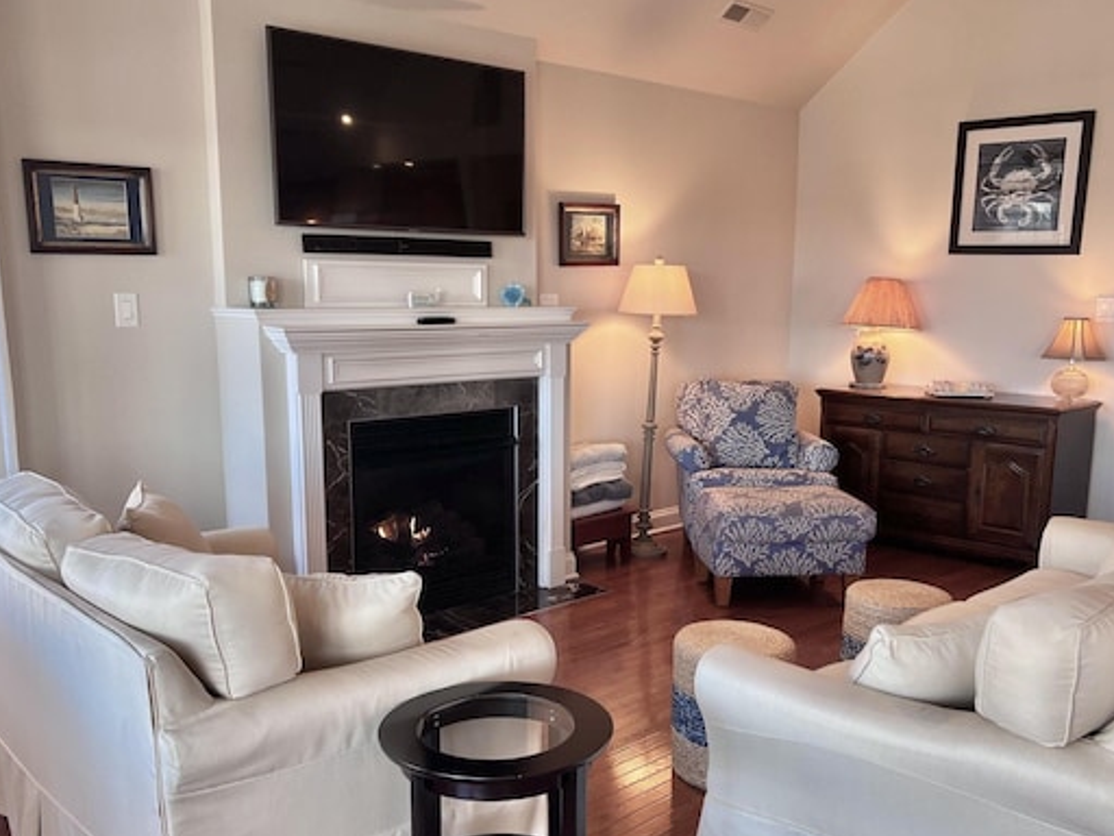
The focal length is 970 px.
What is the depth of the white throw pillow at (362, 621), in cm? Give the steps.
Edge pixels: (296, 621), (422, 621)
Real span ≈ 27.2 cm
Apparent span = 422 - 296 = 126 px
Distance = focal length · real span / apparent span = 970 · 27.2 / 126 = 209.4 cm
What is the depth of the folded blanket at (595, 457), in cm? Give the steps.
Edge pixels: (570, 457), (627, 449)
Real span ≈ 29.2 cm
Apparent span = √((627 - 570)² + (457 - 449)²) = 58 px
Distance = focal length · real span / apparent span = 970 · 29.2 / 58 = 488.3 cm
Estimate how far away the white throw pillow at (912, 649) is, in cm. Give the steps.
Edge pixels: (850, 666), (976, 666)
Real span ≈ 24.7 cm
Apparent span = 976 - 850 = 126 px
Distance = focal length · real span / apparent span = 970 · 24.7 / 126 = 190.2 cm
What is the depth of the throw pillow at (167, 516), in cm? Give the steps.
Edge pixels: (120, 514), (210, 546)
Real span ≈ 24.0 cm
Apparent span = √((210 - 120)² + (546 - 514)²) = 96 px
Distance = focal length · real span / apparent span = 970 · 24.0 / 96 = 242.5 cm
